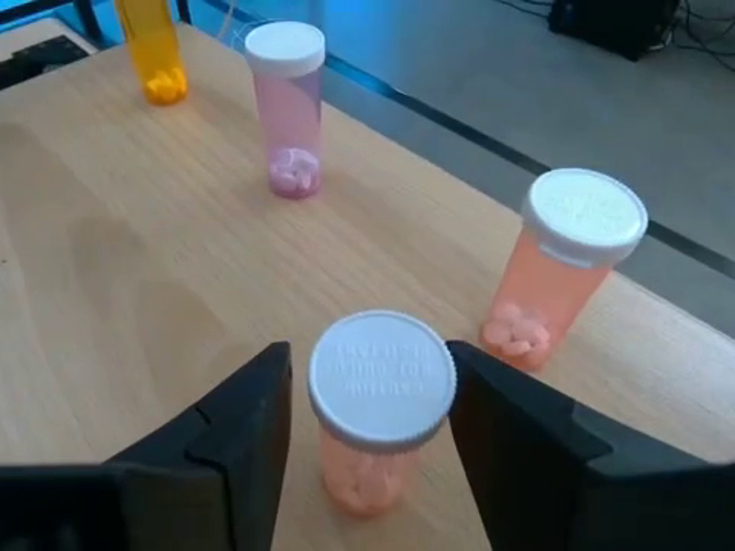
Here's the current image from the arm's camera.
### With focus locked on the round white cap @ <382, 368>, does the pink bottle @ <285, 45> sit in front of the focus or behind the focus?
Behind the focus

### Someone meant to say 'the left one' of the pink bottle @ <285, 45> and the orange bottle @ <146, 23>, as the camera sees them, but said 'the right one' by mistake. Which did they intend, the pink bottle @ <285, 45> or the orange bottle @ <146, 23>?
The orange bottle

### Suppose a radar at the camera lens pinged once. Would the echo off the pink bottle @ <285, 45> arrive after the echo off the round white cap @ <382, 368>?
Yes

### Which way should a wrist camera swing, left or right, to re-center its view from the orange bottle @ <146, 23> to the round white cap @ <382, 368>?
Right

